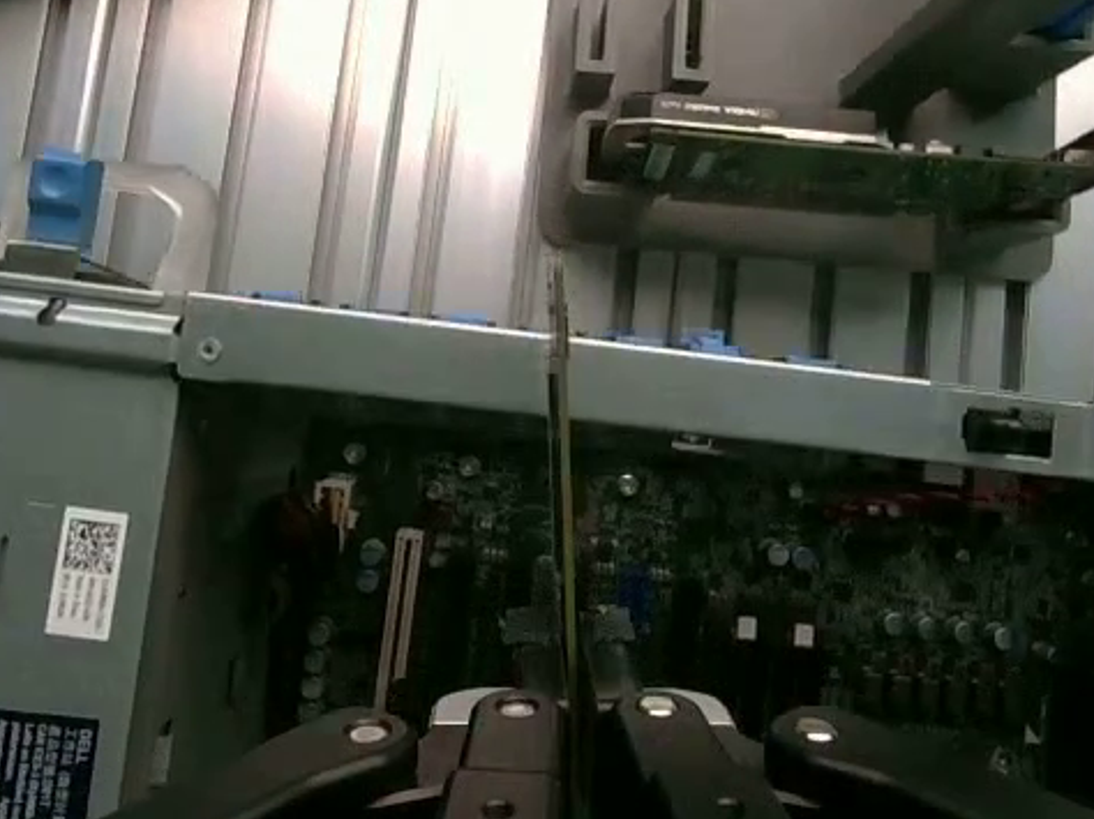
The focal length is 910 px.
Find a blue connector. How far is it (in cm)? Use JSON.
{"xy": [65, 188], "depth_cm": 19.3}
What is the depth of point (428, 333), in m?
0.185
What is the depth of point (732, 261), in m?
0.362
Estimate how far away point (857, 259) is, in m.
0.362
